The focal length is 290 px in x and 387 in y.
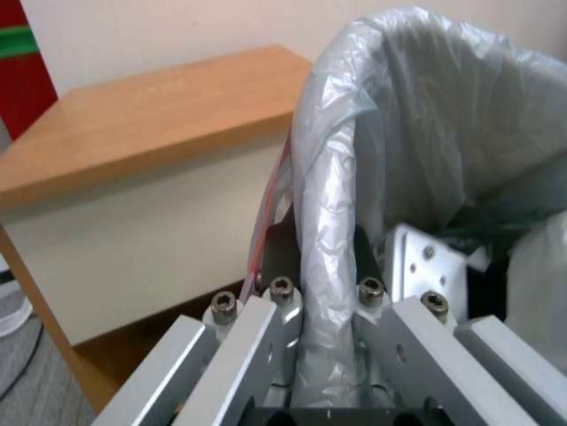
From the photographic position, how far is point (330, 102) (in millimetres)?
91

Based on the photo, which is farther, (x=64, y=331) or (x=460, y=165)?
(x=64, y=331)

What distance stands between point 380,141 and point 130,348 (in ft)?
1.81

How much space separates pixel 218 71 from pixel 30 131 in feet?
0.85

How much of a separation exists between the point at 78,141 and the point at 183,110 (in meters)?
0.12

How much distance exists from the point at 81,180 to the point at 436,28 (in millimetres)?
291

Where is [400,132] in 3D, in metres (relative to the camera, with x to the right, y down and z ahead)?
(0.055, -0.028, 0.136)

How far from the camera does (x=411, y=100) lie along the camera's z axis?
0.12 m

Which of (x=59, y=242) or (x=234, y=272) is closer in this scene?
(x=59, y=242)

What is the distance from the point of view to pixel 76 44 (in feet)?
1.68

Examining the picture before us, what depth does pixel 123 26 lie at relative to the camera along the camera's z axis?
1.723 feet

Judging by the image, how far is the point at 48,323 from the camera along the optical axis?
12.76 inches

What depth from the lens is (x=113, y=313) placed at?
0.34 m

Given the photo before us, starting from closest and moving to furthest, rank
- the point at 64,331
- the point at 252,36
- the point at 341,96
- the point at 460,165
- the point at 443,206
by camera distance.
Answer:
the point at 341,96, the point at 460,165, the point at 443,206, the point at 64,331, the point at 252,36

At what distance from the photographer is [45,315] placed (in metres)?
0.32

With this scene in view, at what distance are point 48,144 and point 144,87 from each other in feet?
0.55

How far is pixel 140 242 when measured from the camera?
31.7 centimetres

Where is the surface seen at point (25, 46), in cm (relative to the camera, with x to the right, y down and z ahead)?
(-54.3, -26.2, 60.4)

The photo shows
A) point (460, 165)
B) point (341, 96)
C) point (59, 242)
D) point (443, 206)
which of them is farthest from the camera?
point (59, 242)

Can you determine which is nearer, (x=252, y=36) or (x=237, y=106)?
(x=237, y=106)

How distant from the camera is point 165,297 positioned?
1.173 ft

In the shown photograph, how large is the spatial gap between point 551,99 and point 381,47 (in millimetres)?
77

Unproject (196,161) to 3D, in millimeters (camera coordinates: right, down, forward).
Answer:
(-90, -40, 298)
